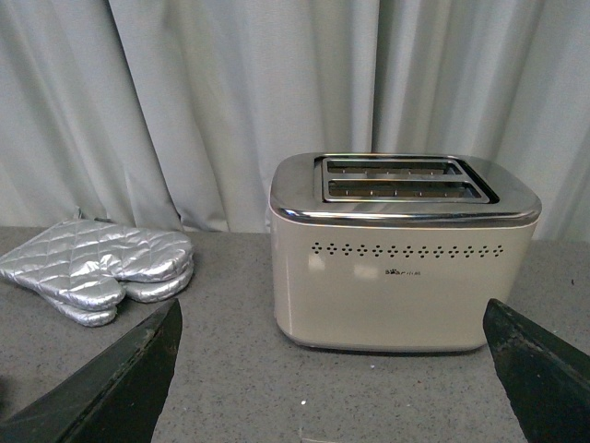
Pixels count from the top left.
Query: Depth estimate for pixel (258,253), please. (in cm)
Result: 56.9 cm or so.
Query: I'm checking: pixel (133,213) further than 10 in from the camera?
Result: Yep.
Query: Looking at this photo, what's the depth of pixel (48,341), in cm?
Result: About 42.5 cm from the camera.
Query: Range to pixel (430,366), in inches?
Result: That's 15.4 in.
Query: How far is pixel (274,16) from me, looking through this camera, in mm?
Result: Maybe 441 mm.
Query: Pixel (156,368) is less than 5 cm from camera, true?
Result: Nope.
